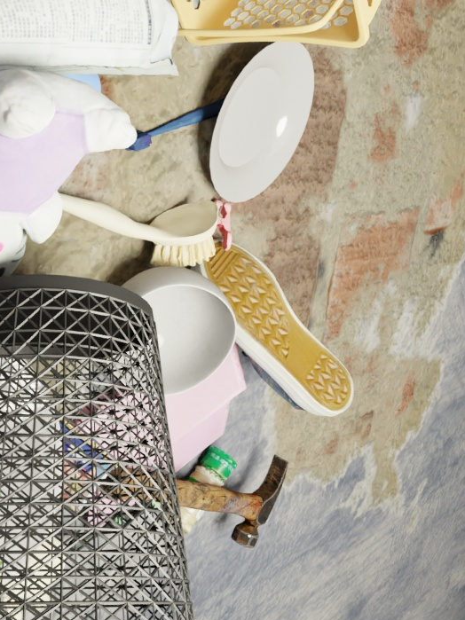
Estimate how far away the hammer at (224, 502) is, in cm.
92.0
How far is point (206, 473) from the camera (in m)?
0.967
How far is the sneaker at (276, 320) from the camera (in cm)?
89.1
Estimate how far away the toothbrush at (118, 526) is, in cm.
89.7
